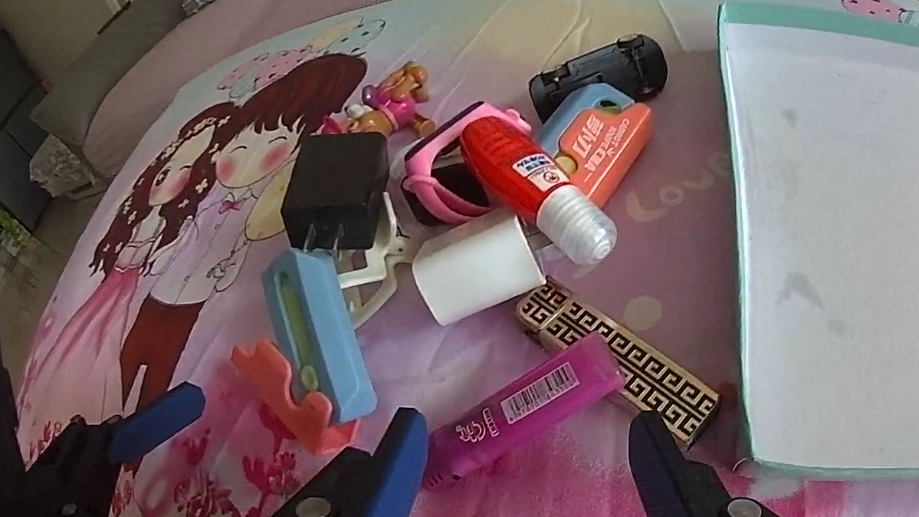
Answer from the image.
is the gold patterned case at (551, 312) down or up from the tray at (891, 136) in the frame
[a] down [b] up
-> [a]
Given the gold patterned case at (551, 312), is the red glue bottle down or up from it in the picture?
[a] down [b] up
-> [b]
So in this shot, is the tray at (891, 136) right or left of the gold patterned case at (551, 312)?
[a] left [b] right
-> [b]
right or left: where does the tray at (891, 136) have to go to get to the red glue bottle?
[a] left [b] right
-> [a]
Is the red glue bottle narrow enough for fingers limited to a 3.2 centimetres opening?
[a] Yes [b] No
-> [a]
